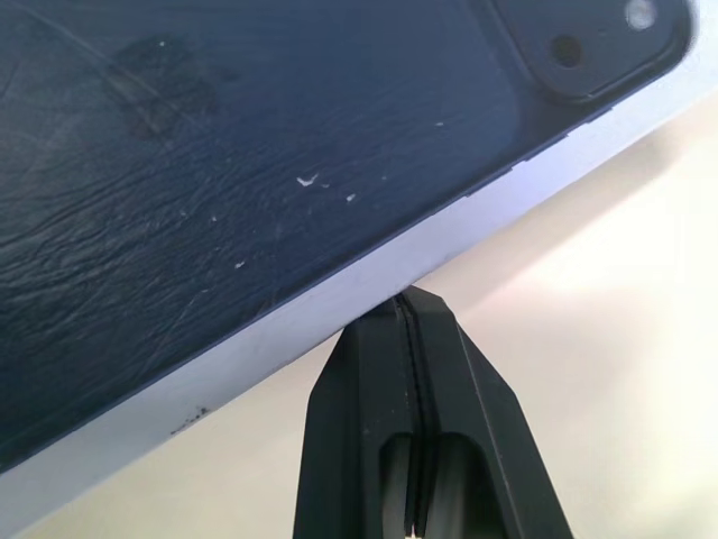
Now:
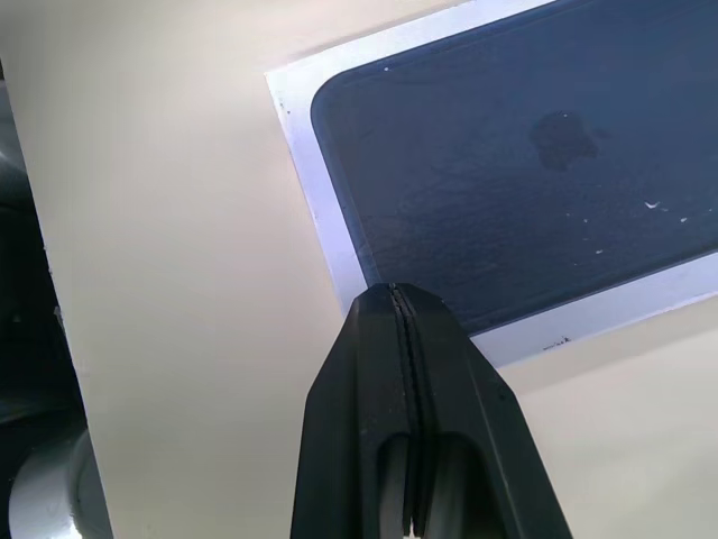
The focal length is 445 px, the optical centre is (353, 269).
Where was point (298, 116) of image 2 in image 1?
out of view
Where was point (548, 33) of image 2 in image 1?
out of view
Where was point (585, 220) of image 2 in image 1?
moved
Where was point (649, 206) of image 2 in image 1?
moved
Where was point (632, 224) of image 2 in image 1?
moved
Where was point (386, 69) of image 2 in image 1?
out of view
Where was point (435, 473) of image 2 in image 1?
on the gripper
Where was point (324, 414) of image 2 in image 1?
on the gripper
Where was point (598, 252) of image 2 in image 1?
moved
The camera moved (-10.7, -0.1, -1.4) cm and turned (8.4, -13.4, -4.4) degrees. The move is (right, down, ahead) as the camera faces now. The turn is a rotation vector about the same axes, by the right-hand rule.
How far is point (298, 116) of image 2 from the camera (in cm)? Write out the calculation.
Match in image 1: out of view, so can't triangulate
Depth ~ 11.5 cm
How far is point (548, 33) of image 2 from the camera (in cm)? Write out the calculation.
Match in image 1: out of view, so can't triangulate
Depth ~ 11.2 cm
